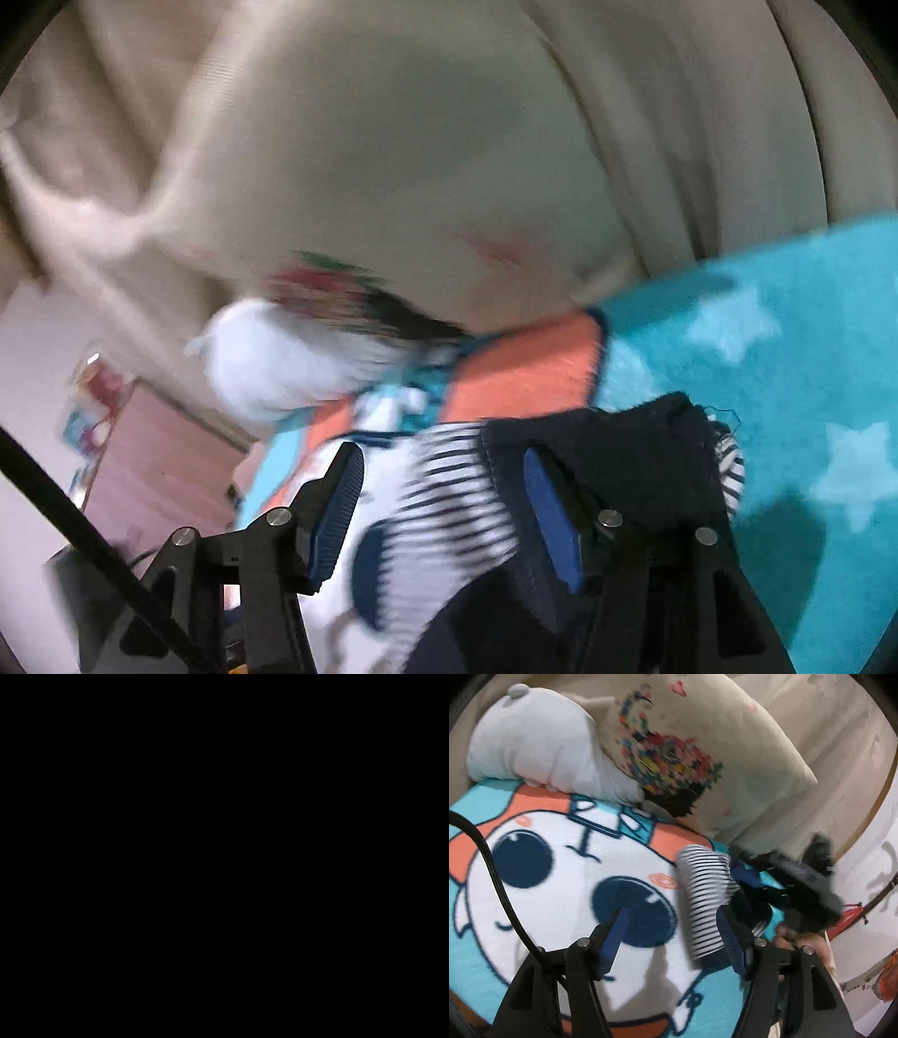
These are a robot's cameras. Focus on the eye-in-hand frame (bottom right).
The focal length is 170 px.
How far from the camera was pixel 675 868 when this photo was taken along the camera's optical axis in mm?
273

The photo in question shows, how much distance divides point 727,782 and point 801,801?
0.748 feet

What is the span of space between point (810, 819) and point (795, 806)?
0.286ft

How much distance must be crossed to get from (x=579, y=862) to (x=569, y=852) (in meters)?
0.02

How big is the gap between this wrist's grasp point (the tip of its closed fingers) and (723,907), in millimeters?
41

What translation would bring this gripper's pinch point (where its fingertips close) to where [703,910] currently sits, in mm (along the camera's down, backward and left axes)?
(22, -65, -36)

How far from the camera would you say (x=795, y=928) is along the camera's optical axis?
0.16 meters

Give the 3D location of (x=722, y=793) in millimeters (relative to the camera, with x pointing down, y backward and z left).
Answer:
(-111, -255, -81)

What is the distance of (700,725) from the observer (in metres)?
0.17

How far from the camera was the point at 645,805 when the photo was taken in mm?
316

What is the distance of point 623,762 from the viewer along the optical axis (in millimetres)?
243

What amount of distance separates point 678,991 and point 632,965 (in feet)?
0.19

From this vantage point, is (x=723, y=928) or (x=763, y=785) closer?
(x=723, y=928)

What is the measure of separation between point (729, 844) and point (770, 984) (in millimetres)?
421

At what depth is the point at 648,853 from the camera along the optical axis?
0.27 meters

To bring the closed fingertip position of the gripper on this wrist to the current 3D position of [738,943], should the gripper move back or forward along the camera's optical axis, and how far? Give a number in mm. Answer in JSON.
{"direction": "back", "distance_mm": 54}

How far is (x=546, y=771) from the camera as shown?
19.9cm

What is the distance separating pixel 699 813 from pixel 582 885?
0.740ft

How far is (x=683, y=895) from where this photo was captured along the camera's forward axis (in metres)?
0.24

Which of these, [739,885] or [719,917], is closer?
[719,917]

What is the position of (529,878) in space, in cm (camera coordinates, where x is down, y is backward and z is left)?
(2.0, -14.7, 16.5)

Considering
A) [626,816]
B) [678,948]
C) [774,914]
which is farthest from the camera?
[774,914]

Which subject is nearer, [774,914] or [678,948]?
[678,948]

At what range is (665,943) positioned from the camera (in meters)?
0.18

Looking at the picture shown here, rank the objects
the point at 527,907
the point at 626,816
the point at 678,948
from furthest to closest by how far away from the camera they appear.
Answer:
the point at 626,816
the point at 678,948
the point at 527,907

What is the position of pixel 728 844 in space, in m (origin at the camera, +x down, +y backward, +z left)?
(-0.048, -0.435, -0.146)

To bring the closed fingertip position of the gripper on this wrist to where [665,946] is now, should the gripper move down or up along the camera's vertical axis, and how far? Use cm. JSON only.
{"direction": "down", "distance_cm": 6.3}
